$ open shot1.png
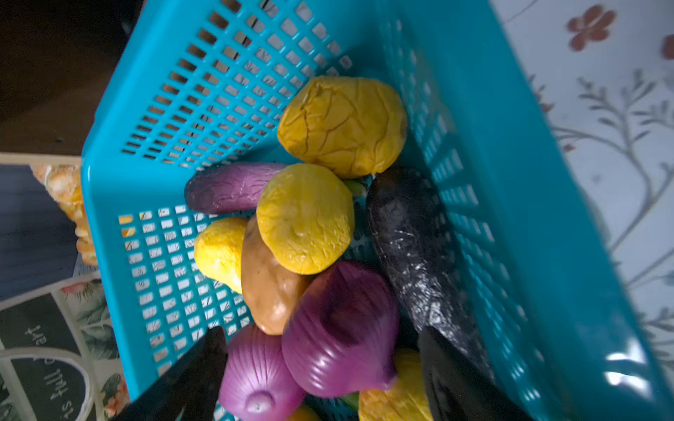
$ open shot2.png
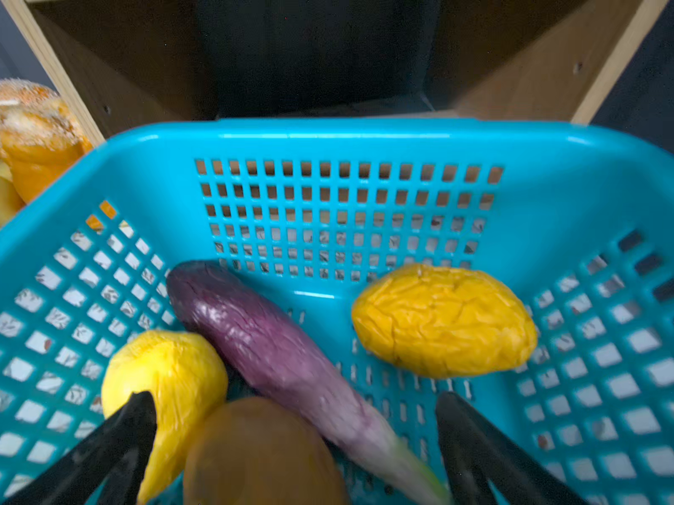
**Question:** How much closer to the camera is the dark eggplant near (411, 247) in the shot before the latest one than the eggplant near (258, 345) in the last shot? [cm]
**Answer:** 2.3 cm

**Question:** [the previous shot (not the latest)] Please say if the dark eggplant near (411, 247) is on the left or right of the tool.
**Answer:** right

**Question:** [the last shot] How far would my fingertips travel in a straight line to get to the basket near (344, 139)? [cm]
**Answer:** approximately 11.6 cm

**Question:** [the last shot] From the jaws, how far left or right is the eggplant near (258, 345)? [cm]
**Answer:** left: 1.9 cm

